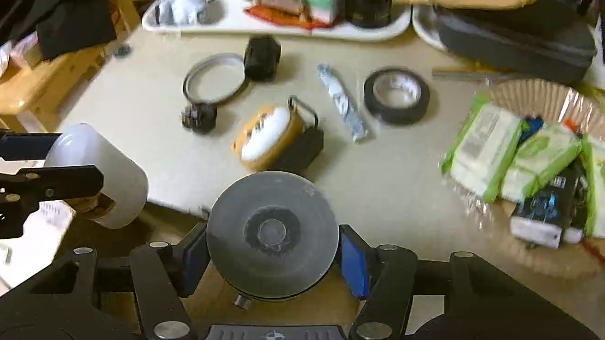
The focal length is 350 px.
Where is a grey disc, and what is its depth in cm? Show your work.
Location: (271, 229)
Edge pixels: (214, 264), (329, 206)
Size in the image = √((329 - 214)² + (264 - 206)²) = 129 px
True size ≈ 5.1 cm
Distance from the camera = focal length × true size / size in the image = 350 × 5.1 / 129 = 13.8 cm
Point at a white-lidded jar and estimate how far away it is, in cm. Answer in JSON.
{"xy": [79, 146], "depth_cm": 18.9}
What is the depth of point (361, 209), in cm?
29.3
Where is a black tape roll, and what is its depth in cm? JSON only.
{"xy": [394, 77], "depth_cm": 35.9}
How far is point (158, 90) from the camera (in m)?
0.437
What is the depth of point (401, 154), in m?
0.316
